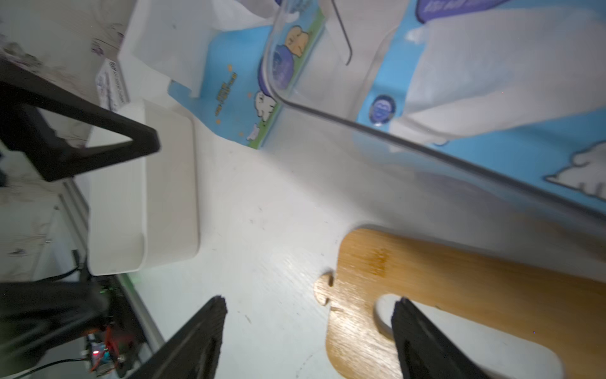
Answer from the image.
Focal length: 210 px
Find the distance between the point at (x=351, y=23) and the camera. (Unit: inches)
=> 7.6
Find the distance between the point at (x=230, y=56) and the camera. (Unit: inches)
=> 6.7
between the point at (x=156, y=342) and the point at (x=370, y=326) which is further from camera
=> point at (x=156, y=342)
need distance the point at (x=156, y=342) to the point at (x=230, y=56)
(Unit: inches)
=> 13.2
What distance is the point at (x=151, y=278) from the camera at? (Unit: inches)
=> 11.7
